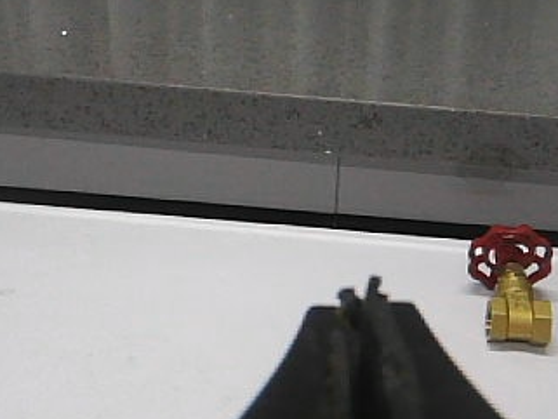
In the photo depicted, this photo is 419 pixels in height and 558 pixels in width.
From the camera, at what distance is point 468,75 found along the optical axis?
631mm

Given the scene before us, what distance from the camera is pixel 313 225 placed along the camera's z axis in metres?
0.610

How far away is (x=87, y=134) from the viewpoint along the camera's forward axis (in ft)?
1.989

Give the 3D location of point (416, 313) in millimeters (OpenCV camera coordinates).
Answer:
(19, 14, 116)

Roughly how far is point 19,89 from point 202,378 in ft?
0.861

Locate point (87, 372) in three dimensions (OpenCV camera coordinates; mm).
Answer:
(-96, 83, 451)

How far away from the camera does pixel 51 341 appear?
0.475 m

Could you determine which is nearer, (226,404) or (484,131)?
(226,404)

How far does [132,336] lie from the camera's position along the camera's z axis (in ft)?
1.577

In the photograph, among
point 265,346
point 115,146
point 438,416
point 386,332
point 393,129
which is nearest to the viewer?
point 438,416

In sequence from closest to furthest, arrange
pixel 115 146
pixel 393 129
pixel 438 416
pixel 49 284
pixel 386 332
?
pixel 438 416, pixel 386 332, pixel 49 284, pixel 393 129, pixel 115 146

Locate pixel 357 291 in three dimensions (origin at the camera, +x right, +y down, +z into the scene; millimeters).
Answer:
(48, 50, 523)

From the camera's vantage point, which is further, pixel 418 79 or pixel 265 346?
pixel 418 79

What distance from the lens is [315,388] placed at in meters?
0.097

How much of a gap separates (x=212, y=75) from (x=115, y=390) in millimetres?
252

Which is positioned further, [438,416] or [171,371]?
[171,371]

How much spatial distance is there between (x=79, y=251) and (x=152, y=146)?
0.088m

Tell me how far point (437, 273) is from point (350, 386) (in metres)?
0.457

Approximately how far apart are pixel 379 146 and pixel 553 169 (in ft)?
0.392

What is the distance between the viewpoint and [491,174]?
575 mm

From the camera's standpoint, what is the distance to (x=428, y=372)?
98 mm

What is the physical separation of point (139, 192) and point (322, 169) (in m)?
0.134

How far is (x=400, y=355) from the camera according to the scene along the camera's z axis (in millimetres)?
103
